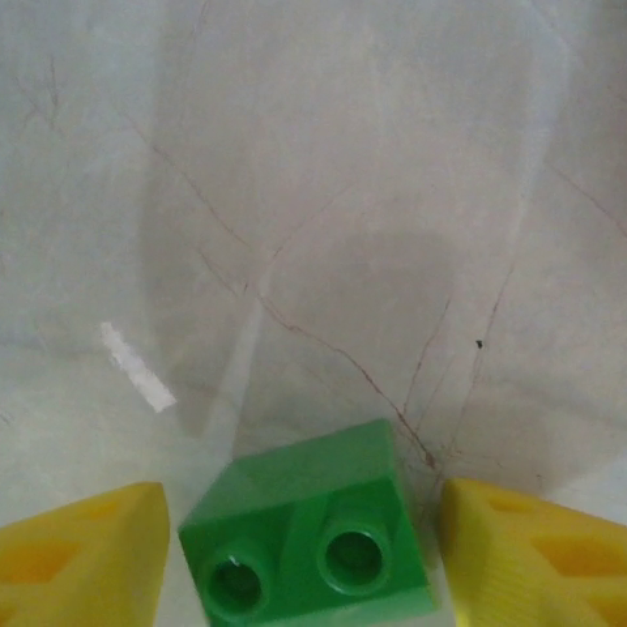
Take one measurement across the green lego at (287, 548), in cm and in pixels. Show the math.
True span ~ 3.2 cm
Endpoints: (193, 575), (409, 515)
Span in the image = sqrt((409 - 193)**2 + (575 - 515)**2) = 224 px
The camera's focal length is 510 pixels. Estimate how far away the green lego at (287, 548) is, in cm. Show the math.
Distance = focal length * true span / span in the image = 510 * 3.2 / 224 = 7.3 cm
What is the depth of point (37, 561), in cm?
7.1
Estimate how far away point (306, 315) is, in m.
0.096
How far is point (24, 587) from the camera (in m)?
0.060
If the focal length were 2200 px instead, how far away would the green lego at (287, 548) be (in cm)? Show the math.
Distance = focal length * true span / span in the image = 2200 * 3.2 / 224 = 31.4 cm
